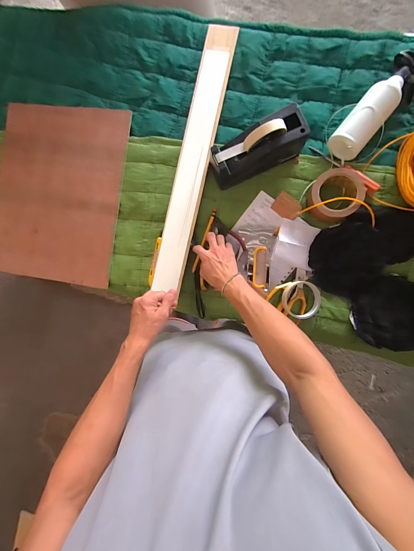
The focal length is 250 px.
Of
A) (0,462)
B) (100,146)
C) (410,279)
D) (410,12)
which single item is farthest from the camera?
(0,462)

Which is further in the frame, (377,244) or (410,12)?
(410,12)

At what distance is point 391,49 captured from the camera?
0.552 m

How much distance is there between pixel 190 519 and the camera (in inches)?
7.60

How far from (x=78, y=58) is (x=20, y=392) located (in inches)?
79.76

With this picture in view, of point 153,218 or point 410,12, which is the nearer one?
point 153,218

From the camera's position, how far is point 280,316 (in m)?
0.425

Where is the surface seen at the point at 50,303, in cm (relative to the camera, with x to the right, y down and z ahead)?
(-106.1, 18.9, 170.0)

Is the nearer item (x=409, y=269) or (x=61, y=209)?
(x=409, y=269)

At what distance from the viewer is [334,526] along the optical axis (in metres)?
0.178

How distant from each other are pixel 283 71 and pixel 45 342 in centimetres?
201.7

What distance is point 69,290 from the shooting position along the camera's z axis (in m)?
1.728

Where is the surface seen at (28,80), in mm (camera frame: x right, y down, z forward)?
(-486, -532, 683)

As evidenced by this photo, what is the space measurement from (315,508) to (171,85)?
80.9 cm

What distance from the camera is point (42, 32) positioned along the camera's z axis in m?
0.662

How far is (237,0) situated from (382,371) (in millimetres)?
2107

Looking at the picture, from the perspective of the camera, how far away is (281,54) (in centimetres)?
58.9

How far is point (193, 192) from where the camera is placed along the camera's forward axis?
1.958 feet

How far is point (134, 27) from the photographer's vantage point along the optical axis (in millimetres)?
643

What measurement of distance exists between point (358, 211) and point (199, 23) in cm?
60.2

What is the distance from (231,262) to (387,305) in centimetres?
35.8

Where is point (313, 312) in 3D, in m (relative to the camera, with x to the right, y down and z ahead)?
(0.244, 0.085, 0.579)

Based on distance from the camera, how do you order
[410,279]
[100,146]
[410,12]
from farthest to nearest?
[410,12]
[100,146]
[410,279]
